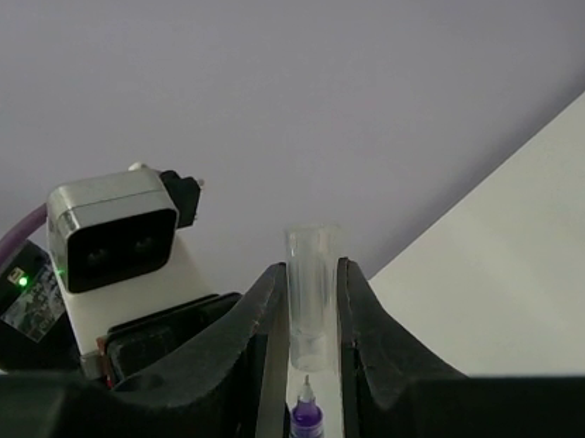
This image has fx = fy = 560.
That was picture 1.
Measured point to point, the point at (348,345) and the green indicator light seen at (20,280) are 21.6 centimeters apart.
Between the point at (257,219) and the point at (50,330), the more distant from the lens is the point at (257,219).
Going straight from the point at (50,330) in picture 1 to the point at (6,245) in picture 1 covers 4.4 centimeters.
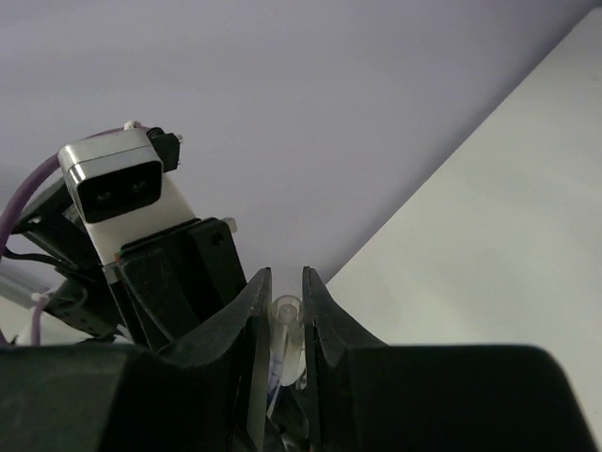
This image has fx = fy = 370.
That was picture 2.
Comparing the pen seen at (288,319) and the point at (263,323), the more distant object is the pen seen at (288,319).
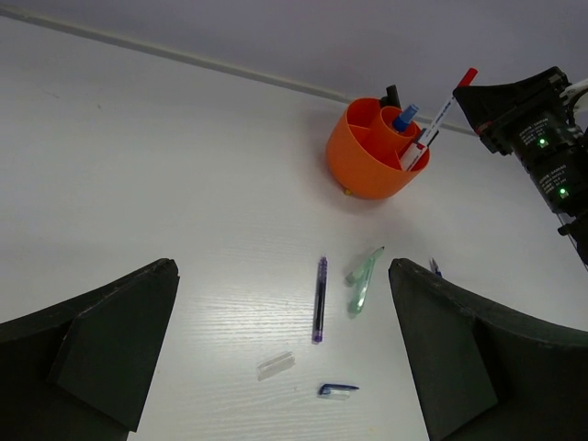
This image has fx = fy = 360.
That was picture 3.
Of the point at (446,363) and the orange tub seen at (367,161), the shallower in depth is the point at (446,363).
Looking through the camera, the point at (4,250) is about 35.0 centimeters away.
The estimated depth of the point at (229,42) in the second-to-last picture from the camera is 56.8 centimeters.
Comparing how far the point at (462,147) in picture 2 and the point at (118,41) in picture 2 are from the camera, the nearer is the point at (118,41) in picture 2.
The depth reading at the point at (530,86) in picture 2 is 59.6 centimeters.
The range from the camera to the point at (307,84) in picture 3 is 70.1 centimeters.
